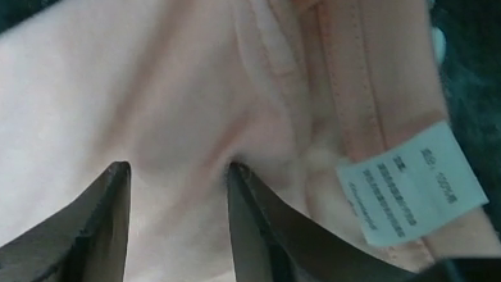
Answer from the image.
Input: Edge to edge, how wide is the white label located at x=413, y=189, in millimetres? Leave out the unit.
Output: 32
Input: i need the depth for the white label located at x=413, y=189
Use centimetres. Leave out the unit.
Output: 13.7
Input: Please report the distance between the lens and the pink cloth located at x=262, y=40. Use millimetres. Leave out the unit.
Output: 130
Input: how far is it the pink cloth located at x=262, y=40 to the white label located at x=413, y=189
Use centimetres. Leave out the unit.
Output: 5.9
